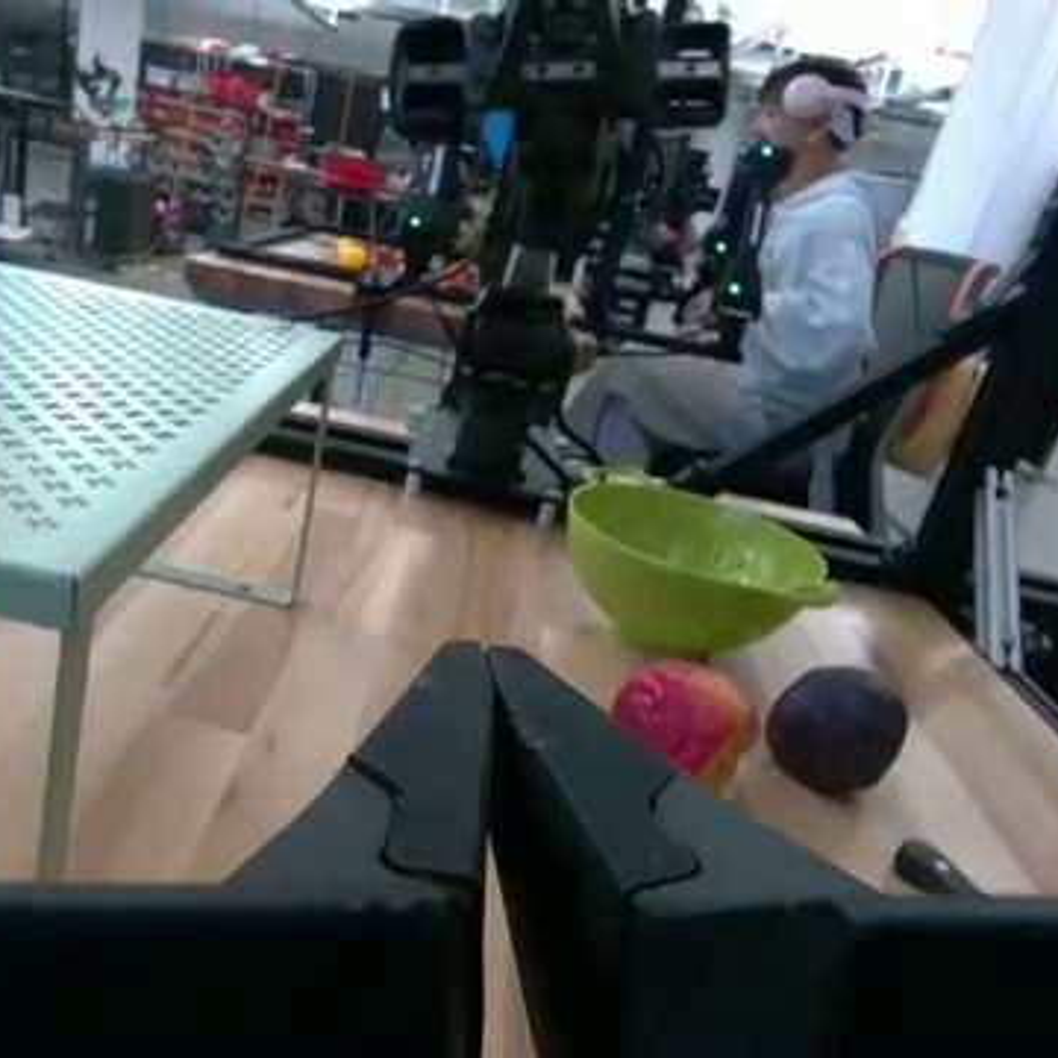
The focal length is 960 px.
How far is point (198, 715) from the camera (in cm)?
41.9
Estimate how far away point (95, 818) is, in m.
0.348
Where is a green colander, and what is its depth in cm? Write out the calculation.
Location: (662, 583)
Endpoints: (574, 568), (824, 568)
Span in pixels = 824 − 574 = 250 px
Actual span ≈ 14.4 cm
Distance = focal length × actual span / span in pixels = 960 × 14.4 / 250 = 55.3 cm
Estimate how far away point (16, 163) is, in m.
3.785
